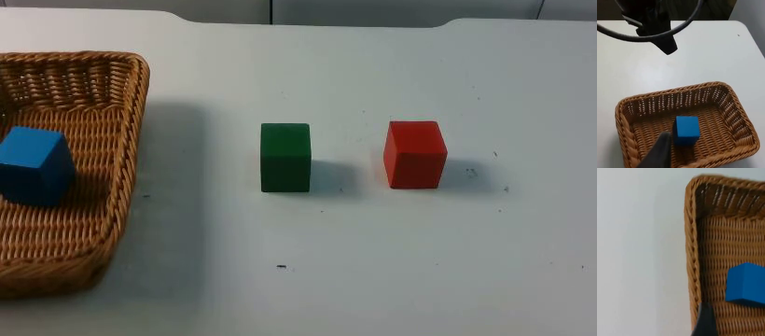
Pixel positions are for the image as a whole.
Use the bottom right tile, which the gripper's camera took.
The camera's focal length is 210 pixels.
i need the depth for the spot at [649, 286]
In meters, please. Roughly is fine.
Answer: Approx. 0.33 m
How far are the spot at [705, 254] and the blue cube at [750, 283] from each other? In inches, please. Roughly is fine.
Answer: Approx. 3 in
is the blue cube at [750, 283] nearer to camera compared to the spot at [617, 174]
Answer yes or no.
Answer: Yes
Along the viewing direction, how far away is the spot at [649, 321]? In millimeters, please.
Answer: Approx. 316 mm
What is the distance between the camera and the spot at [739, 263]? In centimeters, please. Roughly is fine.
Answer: Approx. 37 cm
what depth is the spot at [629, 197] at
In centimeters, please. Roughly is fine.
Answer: Approx. 35 cm
